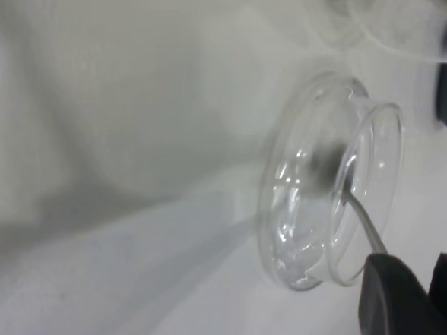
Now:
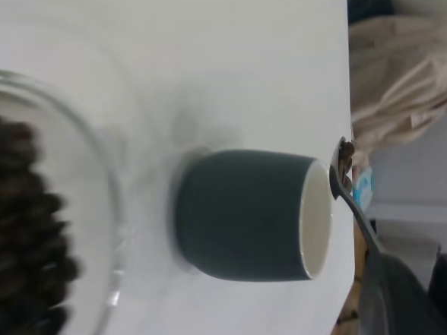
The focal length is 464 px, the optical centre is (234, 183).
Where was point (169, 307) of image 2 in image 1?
[417, 145]
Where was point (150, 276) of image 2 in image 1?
[419, 107]
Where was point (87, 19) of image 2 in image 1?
out of view
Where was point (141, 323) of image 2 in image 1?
[406, 145]
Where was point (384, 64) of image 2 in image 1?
out of view
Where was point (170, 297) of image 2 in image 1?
[420, 137]
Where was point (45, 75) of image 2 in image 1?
out of view
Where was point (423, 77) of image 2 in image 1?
out of view
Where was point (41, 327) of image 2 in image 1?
out of view
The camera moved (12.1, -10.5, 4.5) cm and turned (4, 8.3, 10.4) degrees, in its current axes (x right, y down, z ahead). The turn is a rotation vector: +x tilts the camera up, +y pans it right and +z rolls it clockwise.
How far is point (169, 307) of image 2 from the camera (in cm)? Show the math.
Same point in image 1: (417, 145)
Lens distortion: small
Without the rotation = (417, 145) rotated by (-4, -8.3, -10.4) degrees = (336, 153)
Shift in x = 336 - 169 = 167 px
Pixels from centre = 336 - 234 = 102 px
Depth = (focal length * move right - pixels from centre * move ahead) / shift = (464 * 12.1 - 102 * 4.5) / 167 = (5614.4 - 459) / 167 = 5155.4 / 167 = 30.9 cm
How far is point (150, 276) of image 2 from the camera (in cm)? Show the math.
Same point in image 1: (419, 107)
Lens distortion: small
Without the rotation = (419, 107) rotated by (-4, -8.3, -10.4) degrees = (331, 118)
Shift in x = 331 - 150 = 181 px
Pixels from centre = 331 - 234 = 97 px
Depth = (focal length * move right - pixels from centre * move ahead) / shift = (464 * 12.1 - 97 * 4.5) / 181 = (5614.4 - 436.5) / 181 = 5177.9 / 181 = 28.6 cm
